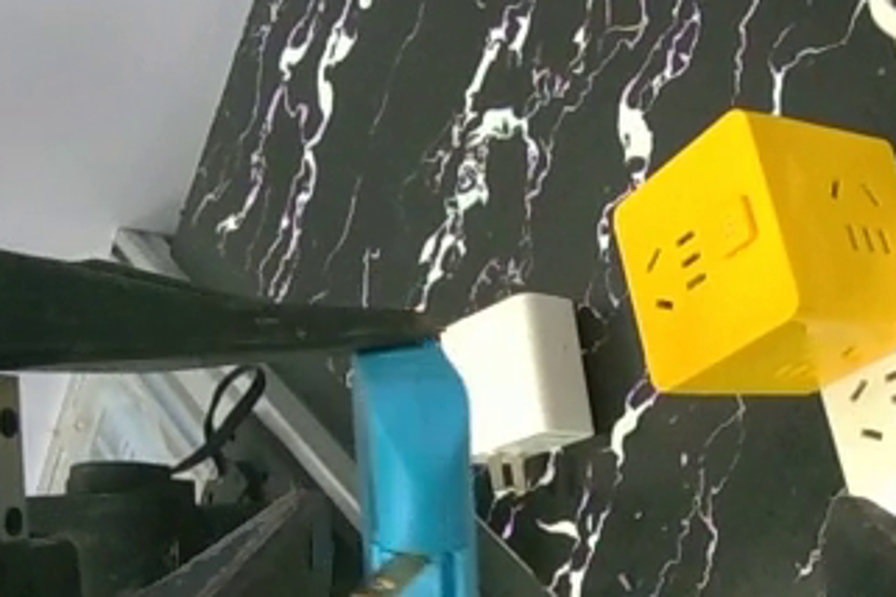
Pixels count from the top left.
(1) Would pushing the yellow cube near (777, 252) toward the white plug near (514, 350) send it rightward in this image?
Solution: No.
(2) If a wiper moved rightward across the whole photo, which would it pass later, the yellow cube near (777, 252) or the white plug near (514, 350)?
Solution: The yellow cube.
(3) With image rows numbered from the top starting at zero, is the row number of the blue plug near (408, 403) smaller than that of the yellow cube near (777, 252)?
Solution: No.
(4) Suppose the image is a map with north at the top. Is the blue plug near (408, 403) north of the yellow cube near (777, 252)?
Solution: No.
